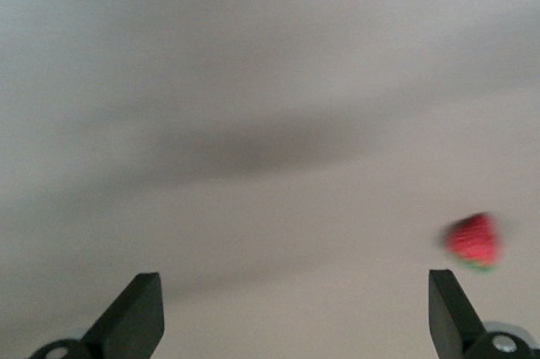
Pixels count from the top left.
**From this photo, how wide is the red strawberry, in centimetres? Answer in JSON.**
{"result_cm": 3.5}

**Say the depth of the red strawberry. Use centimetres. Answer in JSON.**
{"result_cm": 31.5}

